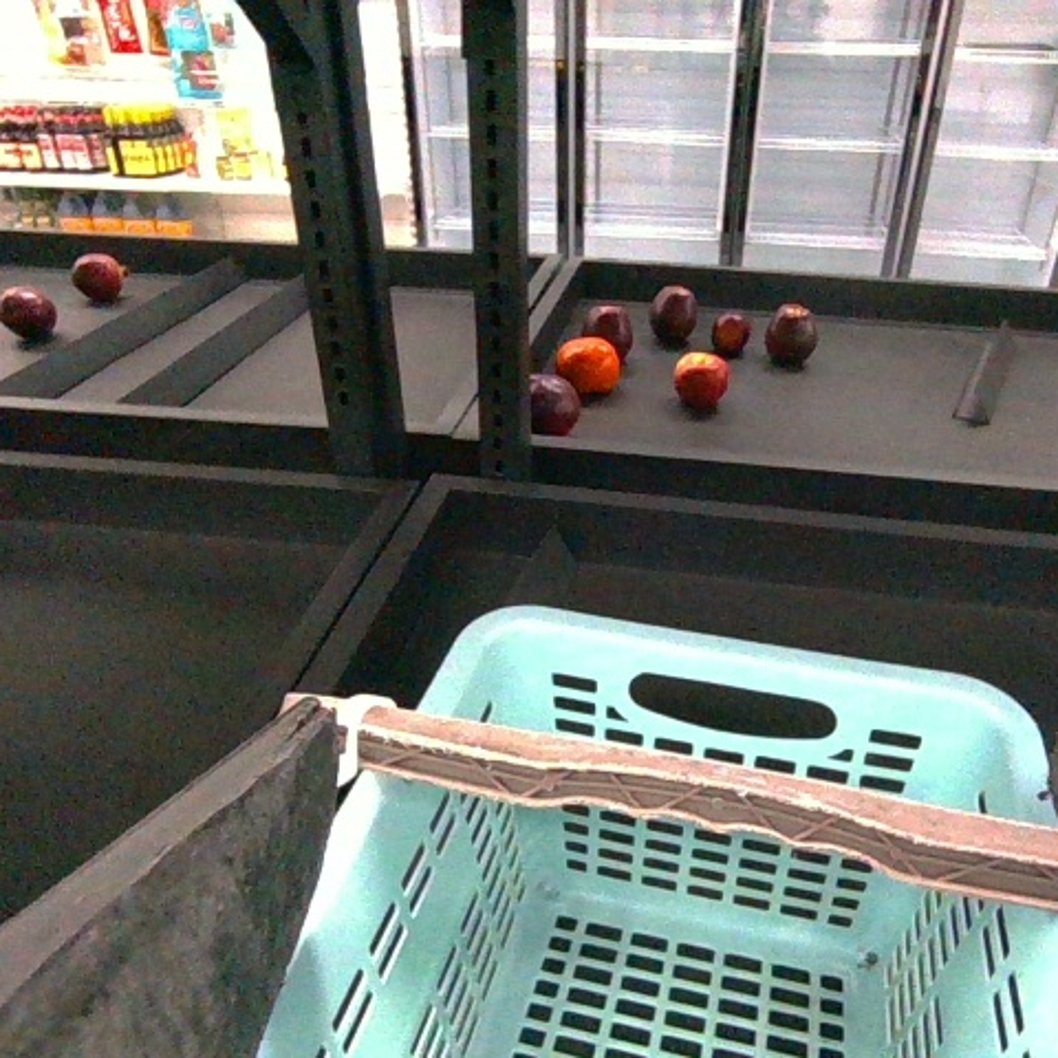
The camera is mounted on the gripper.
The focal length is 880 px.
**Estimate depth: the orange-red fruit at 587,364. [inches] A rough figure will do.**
48 in.

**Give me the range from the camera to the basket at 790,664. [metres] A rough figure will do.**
0.44 m.

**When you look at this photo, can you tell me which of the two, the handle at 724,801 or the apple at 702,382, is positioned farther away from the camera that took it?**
The apple.

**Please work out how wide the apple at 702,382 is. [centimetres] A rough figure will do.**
7 cm.

